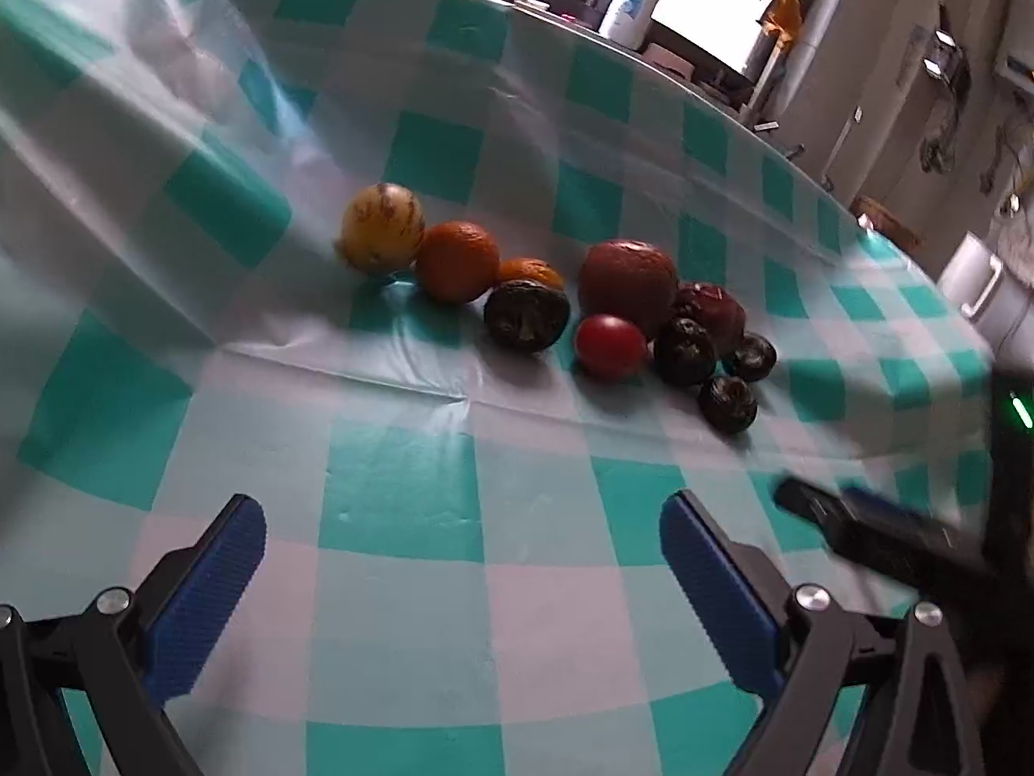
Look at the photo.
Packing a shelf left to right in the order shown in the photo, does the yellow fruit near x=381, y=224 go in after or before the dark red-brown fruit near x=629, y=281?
Before.

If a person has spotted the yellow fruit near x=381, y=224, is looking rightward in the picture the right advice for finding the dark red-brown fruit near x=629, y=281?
Yes.

